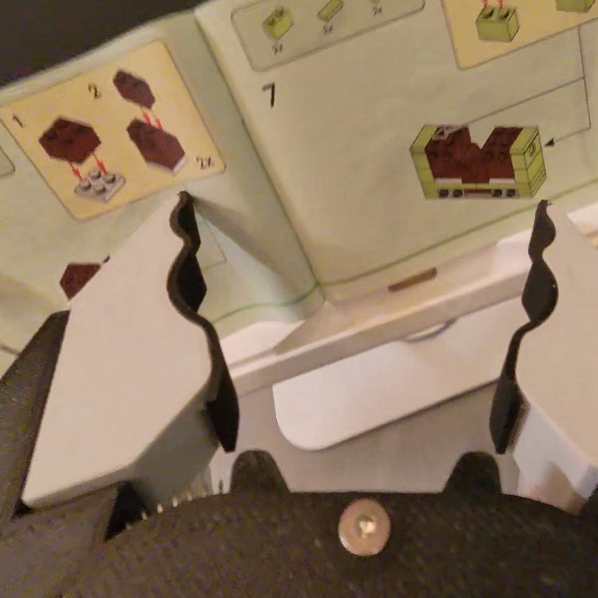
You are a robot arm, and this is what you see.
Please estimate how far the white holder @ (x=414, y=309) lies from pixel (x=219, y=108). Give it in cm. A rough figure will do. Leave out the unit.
9
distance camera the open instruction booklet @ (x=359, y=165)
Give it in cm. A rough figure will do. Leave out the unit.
14
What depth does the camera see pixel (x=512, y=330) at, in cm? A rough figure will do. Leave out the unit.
27
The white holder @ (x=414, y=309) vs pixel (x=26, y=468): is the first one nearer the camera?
No
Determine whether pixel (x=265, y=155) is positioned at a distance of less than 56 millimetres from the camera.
No
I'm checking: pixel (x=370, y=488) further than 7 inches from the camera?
Yes
